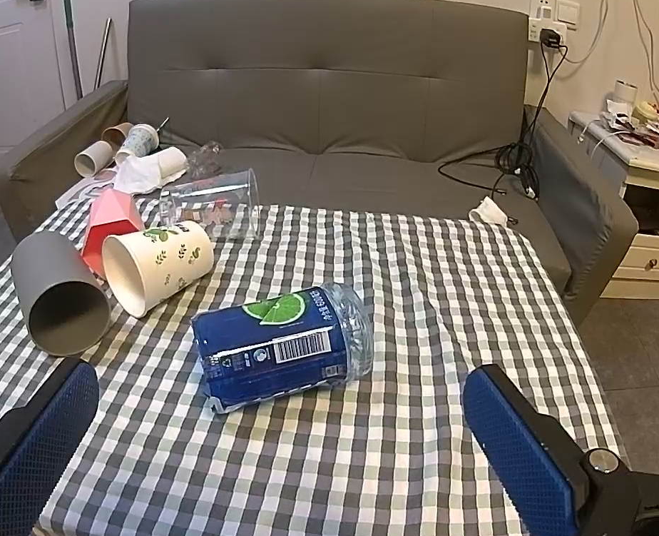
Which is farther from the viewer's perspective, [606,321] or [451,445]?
[606,321]

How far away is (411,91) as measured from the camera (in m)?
1.109

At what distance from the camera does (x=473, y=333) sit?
36.1cm

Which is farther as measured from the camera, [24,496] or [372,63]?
[372,63]

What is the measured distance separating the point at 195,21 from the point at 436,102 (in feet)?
2.341

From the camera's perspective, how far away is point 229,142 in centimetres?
120.0

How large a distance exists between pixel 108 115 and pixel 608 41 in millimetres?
1577

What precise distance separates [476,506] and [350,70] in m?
1.094

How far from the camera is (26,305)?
270 millimetres

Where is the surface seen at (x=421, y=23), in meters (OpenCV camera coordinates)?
(0.260, -0.643, 1.027)

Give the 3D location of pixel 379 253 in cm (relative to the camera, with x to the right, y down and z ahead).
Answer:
(5.1, -1.5, 44.7)

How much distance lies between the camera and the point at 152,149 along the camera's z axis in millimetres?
1121

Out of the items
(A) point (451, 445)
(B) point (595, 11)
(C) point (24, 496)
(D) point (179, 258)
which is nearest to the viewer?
(C) point (24, 496)

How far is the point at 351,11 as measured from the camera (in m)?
1.028

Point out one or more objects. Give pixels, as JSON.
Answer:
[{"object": "blue-labelled clear cup", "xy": [280, 346]}]

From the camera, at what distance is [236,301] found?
0.379 metres

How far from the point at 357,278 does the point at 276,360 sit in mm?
166

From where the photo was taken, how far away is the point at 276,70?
111.0cm
